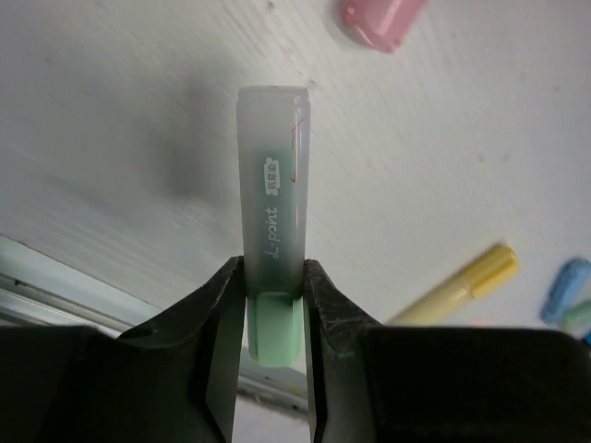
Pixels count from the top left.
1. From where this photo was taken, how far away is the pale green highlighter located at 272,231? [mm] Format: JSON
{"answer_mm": 125}
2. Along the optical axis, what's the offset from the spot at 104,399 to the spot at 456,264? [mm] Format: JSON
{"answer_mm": 230}
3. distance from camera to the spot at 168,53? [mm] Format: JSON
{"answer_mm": 131}
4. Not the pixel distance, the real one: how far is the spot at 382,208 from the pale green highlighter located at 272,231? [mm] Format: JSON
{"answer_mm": 107}
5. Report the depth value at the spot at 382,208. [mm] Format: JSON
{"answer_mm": 212}
